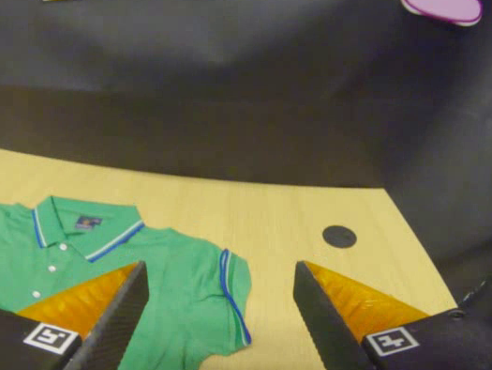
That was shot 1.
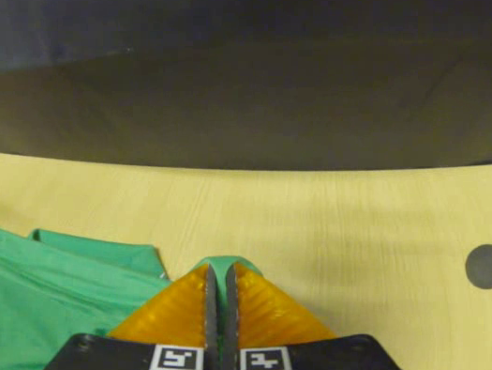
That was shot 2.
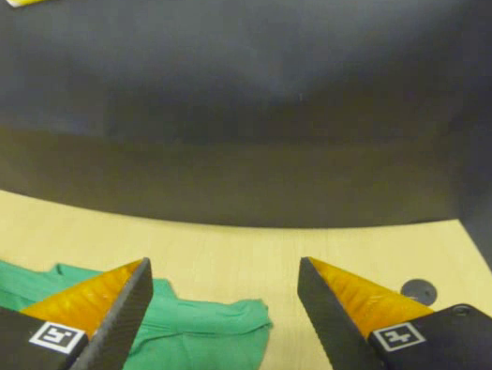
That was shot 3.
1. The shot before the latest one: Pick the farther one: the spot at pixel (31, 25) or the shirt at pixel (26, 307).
shirt at pixel (26, 307)
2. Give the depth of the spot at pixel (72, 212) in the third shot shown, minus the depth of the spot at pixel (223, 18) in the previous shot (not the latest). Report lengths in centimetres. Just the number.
25.9
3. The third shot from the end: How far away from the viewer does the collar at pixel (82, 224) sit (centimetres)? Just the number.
38.5
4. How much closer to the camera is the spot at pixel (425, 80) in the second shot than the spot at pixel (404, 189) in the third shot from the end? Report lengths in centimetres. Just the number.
34.9
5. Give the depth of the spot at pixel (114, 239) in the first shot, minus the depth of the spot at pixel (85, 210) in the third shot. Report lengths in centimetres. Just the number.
-5.5
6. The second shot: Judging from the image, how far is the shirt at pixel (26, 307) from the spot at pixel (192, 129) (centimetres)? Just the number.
25.8
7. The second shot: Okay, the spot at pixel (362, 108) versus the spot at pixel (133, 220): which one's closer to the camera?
spot at pixel (362, 108)
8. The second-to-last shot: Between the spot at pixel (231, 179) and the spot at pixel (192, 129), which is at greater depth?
spot at pixel (231, 179)
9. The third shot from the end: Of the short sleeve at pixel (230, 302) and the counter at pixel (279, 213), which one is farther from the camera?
counter
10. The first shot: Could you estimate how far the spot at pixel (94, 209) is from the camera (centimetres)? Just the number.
41.5
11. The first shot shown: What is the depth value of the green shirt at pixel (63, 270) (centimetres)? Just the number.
30.9
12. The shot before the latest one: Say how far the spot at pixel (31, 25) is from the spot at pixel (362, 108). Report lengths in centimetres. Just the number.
28.7
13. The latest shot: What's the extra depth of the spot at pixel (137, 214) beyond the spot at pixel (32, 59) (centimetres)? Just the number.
17.4
